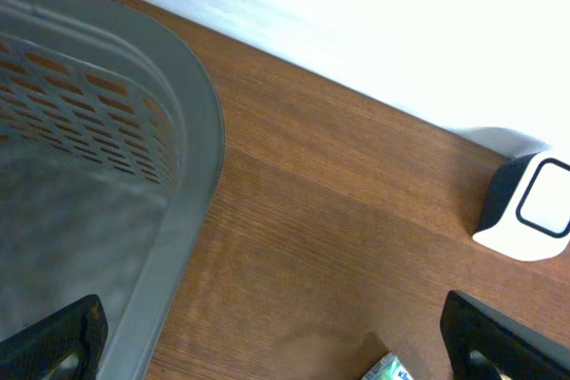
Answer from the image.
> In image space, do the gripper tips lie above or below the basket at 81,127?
Below.
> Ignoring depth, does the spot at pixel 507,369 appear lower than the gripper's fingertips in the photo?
Yes.
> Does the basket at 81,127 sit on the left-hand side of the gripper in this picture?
Yes.
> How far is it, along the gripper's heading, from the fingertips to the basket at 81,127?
21.2 centimetres.
